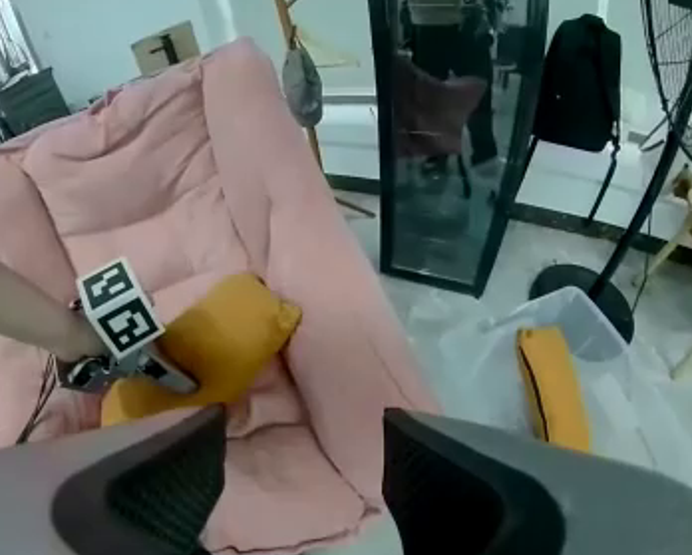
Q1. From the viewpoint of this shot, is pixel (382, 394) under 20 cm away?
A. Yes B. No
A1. B

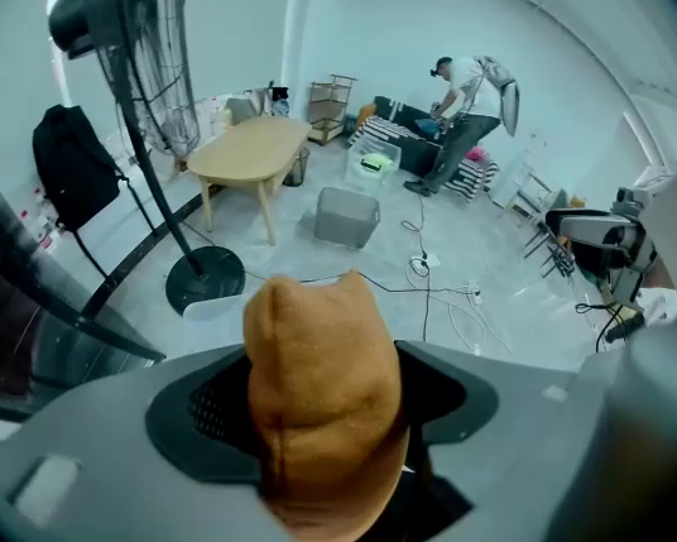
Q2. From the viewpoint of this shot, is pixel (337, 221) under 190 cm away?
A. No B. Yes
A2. B

